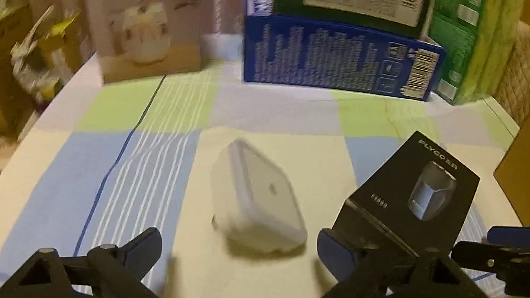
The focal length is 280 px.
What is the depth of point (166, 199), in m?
0.213
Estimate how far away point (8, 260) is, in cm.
15.5
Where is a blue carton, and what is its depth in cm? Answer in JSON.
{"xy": [286, 49], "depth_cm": 30.9}
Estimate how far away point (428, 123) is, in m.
0.307
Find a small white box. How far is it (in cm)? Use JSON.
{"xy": [257, 211], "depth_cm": 14.6}
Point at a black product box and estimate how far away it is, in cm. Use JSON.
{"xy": [412, 208], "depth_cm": 15.9}
